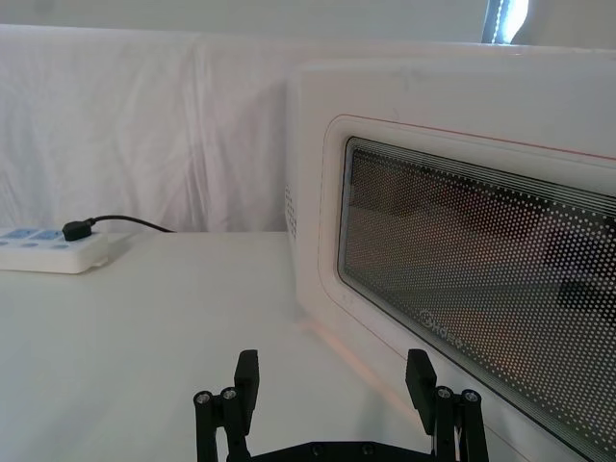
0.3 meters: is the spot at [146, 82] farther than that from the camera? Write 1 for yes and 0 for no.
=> 1
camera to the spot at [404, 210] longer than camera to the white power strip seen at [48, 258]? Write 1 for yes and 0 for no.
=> 0
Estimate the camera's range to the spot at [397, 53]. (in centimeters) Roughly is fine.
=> I'd estimate 61 centimeters.
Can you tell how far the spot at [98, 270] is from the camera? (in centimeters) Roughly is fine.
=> It's 48 centimeters away.
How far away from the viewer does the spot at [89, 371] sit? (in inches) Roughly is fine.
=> The spot at [89, 371] sits about 13 inches away.
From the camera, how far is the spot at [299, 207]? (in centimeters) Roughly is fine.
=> Approximately 36 centimeters.
